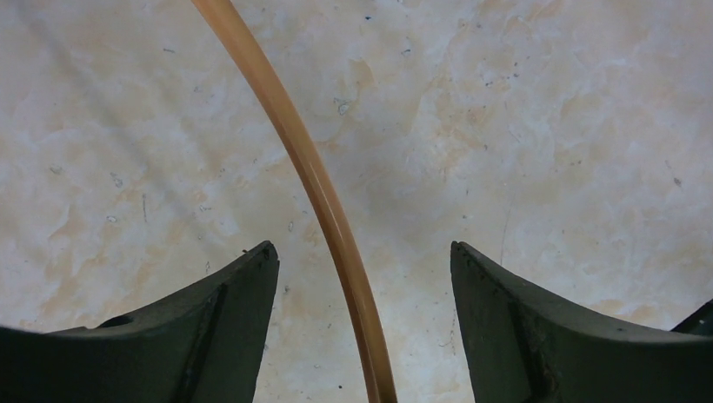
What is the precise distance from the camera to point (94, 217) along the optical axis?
0.245 metres

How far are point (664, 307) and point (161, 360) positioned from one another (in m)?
0.329

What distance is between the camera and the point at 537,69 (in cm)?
25.9

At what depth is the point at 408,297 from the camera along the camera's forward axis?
0.255 m

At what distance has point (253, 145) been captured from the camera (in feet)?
0.819

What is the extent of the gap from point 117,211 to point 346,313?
6.46 inches

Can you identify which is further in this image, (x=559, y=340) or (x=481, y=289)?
(x=481, y=289)

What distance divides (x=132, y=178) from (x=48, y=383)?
0.230m

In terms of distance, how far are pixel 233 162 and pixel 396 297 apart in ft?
0.465

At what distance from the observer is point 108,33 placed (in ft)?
0.803

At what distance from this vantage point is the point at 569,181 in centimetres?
26.0

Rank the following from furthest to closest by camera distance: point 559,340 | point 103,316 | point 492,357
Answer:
point 103,316 → point 492,357 → point 559,340

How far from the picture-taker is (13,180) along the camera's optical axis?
0.242 metres

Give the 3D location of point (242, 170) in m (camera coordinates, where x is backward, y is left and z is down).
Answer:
(-0.249, 0.075, -0.020)

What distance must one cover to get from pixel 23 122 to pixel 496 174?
1.026 feet

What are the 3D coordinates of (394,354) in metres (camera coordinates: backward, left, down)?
(-0.255, -0.026, 0.105)

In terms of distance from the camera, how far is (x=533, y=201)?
0.259 metres

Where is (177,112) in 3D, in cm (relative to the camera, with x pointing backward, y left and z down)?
(-24.7, 11.7, -5.8)

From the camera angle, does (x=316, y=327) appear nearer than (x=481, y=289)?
No

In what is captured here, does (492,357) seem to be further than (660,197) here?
No

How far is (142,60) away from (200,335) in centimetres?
23.1

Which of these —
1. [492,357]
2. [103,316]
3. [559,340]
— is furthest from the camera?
[103,316]

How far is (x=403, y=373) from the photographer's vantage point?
0.837ft
